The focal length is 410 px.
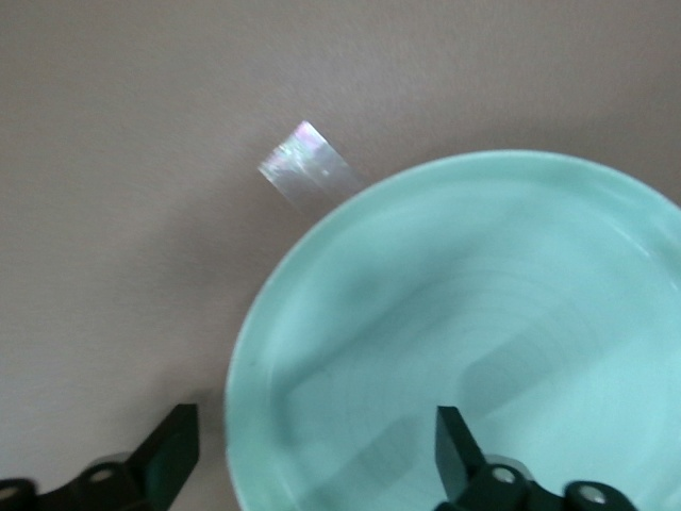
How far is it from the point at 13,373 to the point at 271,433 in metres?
0.095

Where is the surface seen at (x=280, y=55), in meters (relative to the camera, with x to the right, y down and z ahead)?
(-0.020, -0.065, 0.131)

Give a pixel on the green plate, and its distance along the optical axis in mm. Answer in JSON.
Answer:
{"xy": [459, 318], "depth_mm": 149}

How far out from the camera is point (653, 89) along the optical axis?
13.4cm

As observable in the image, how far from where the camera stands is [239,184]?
137 mm

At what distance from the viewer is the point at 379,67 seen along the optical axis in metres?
0.132

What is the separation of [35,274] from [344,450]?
0.414 feet

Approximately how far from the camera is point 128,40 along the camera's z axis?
129mm

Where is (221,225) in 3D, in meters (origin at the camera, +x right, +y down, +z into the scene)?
(-0.041, -0.012, 0.139)

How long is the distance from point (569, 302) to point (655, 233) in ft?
0.119

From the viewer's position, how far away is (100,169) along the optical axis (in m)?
0.135

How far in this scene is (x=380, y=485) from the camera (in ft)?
0.515

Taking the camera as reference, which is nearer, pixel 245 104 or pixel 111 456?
pixel 245 104

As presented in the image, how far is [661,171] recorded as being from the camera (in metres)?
0.140

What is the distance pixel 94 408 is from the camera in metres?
0.149

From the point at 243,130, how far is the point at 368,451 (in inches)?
4.87
